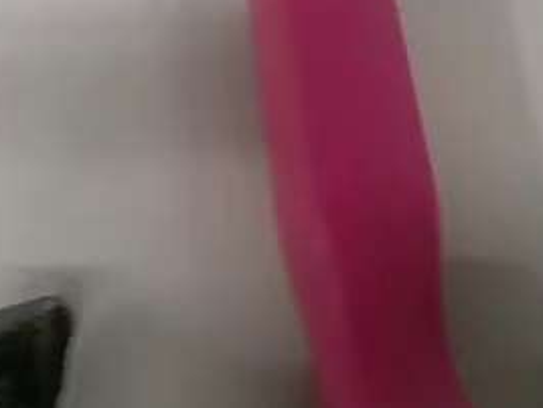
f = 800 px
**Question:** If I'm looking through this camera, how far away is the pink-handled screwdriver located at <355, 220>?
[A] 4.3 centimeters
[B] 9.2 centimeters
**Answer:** B

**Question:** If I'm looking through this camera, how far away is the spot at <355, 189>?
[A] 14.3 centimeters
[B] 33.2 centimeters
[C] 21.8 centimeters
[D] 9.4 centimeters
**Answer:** D

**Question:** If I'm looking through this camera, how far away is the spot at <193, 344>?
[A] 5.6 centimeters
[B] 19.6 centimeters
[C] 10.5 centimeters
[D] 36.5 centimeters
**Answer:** C

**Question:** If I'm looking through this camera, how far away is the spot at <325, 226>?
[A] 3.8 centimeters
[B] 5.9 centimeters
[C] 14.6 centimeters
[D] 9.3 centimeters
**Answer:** D

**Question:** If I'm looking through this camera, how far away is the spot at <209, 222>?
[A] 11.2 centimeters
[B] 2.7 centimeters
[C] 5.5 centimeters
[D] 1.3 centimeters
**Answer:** A

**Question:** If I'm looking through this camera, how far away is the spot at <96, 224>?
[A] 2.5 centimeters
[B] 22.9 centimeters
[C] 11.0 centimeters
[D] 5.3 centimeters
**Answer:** C

